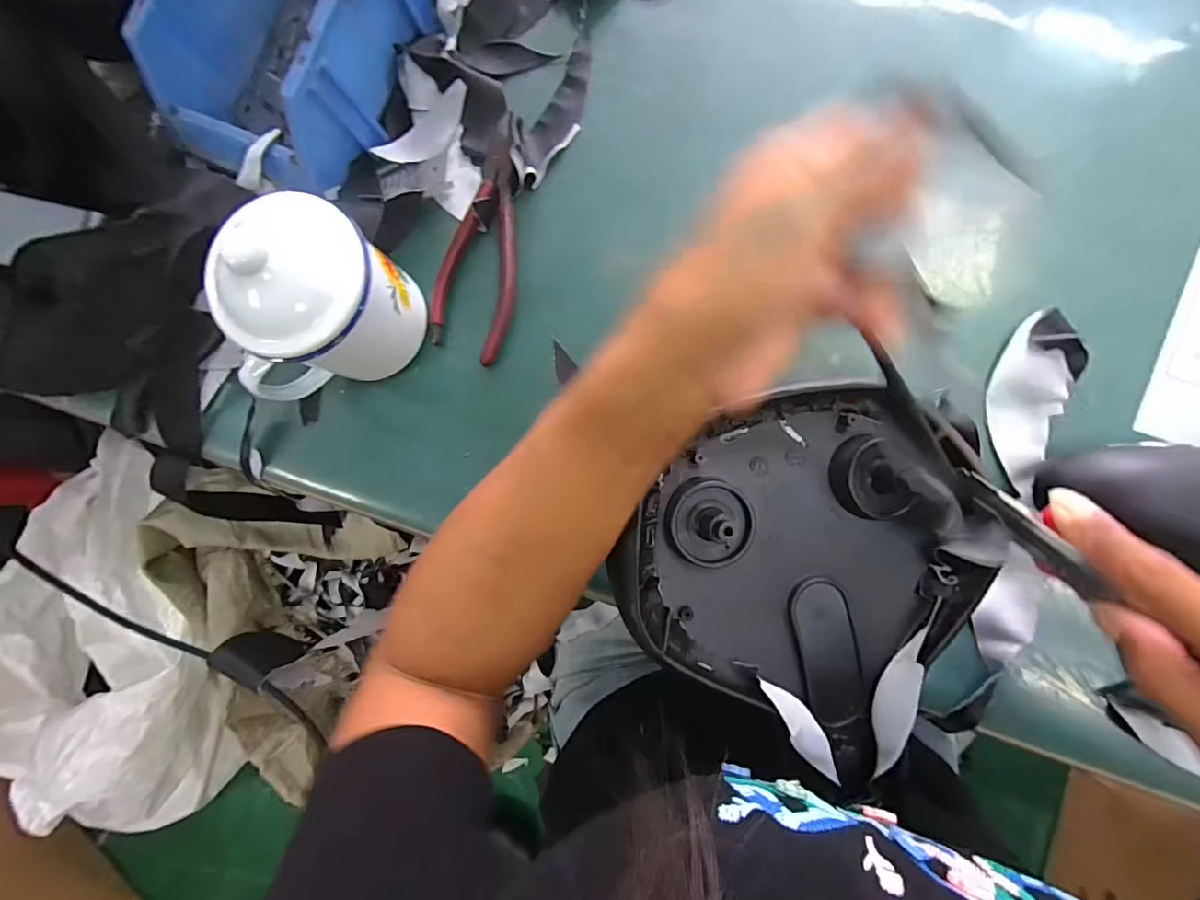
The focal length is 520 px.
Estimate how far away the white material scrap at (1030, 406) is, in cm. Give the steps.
Opposite edges: (1065, 316), (1002, 470)
Real span ≈ 9.3 cm
Span in the image = √((1065 - 1002)² + (470 - 316)²) = 166 px
Distance from the camera = focal length · real span / span in the image = 520 · 9.3 / 166 = 29.1 cm
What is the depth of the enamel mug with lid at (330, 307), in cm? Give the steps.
Opposite edges: (205, 303), (427, 304)
Real span ≈ 12.5 cm
Span in the image = √((427 - 205)² + (304 - 303)²) = 222 px
Distance from the camera = focal length · real span / span in the image = 520 · 12.5 / 222 = 29.3 cm
